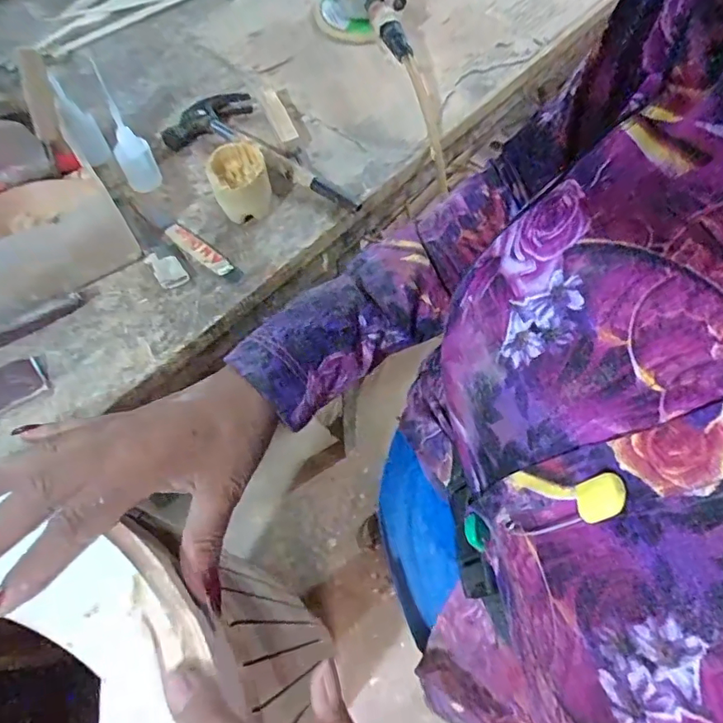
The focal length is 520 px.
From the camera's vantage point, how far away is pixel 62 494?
248mm

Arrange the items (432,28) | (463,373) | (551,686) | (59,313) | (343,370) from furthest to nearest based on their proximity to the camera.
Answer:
(432,28) > (59,313) > (343,370) > (463,373) > (551,686)

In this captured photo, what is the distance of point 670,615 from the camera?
0.449 feet

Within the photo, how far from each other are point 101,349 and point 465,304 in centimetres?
36.0

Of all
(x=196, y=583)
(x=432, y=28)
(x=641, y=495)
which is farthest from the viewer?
(x=432, y=28)

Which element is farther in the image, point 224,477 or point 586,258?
point 224,477

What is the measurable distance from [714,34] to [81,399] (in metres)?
0.46

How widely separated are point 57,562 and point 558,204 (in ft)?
0.86

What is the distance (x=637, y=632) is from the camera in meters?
0.14

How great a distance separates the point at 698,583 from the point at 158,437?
0.23 m

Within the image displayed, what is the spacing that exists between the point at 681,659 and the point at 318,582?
41.66 inches

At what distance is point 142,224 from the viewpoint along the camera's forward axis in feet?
1.69

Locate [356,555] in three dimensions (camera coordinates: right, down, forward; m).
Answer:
(-0.012, 0.427, 1.146)

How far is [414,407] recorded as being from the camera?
0.35 m

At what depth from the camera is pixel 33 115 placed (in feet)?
1.53

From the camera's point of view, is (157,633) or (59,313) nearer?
(157,633)

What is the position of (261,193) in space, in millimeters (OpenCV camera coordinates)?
(-96, -161, 502)

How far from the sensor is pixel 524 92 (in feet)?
2.18

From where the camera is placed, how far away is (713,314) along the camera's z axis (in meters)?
0.14

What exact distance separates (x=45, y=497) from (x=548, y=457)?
0.23 m

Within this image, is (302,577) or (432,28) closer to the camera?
(432,28)

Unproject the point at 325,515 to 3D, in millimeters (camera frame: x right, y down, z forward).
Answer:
(-81, 345, 1171)

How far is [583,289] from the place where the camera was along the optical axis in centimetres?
17.2
